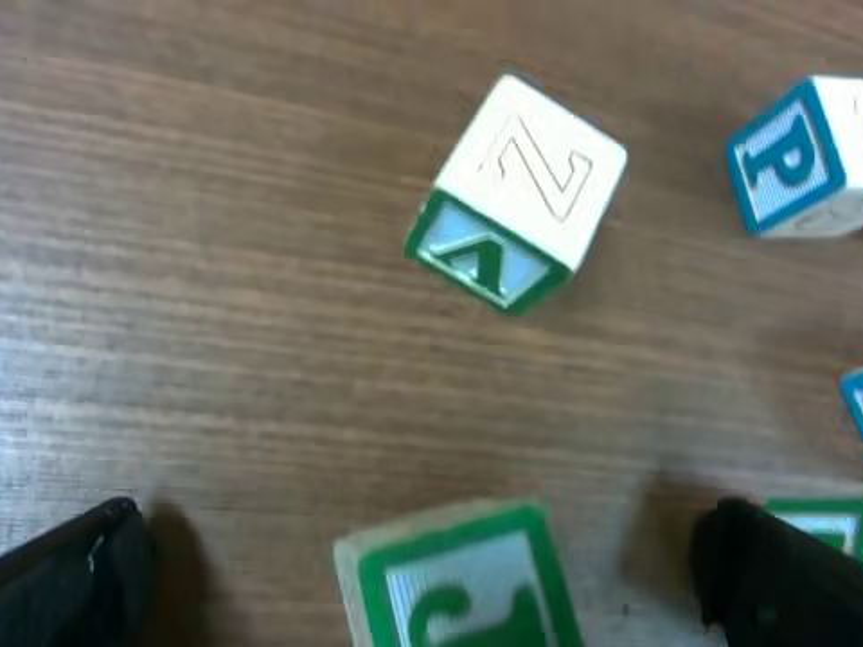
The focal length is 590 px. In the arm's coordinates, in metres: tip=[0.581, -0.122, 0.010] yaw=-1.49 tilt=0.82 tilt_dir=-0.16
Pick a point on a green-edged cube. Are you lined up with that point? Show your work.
Green-edged cube: at (457, 584)
Going straight down, the gripper lands at: (424, 531)
Error right in the image ≈ 0.002 m
Error up in the image ≈ -0.007 m
Image right, in the arm's axes = (cos(yaw), sin(yaw)) = (cos(-1.49), sin(-1.49)) = (0.081, -0.997)
Image up, in the arm's axes = (-sin(yaw), cos(yaw)) = (0.997, 0.081)
Move = error right × image right + error up × image up = 0.002 × (0.081, -0.997) + (-0.007) × (0.997, 0.081) = (-0.007, -0.003) m
Target = tip + move = (0.581, -0.122) + (-0.007, -0.003) = (0.574, -0.125) m
Distance to move = √((-0.007)² + (-0.003)²) = 0.008 m
Lined up (within 0.02 m)? 0.008 < 0.02, so yes
